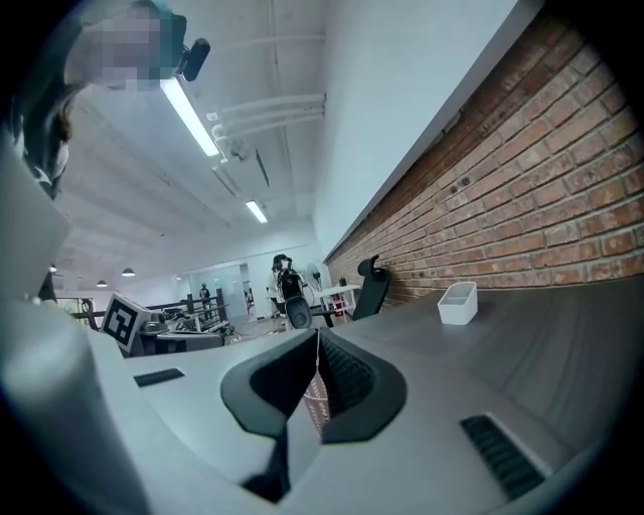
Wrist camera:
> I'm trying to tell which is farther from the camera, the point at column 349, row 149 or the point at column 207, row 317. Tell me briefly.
Farther: the point at column 207, row 317
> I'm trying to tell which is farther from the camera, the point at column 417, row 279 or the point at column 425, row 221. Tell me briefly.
Farther: the point at column 417, row 279
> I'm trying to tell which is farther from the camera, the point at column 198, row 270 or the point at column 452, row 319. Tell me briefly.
Farther: the point at column 198, row 270
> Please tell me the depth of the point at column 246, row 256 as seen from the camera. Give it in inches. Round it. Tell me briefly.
Depth: 189 in.
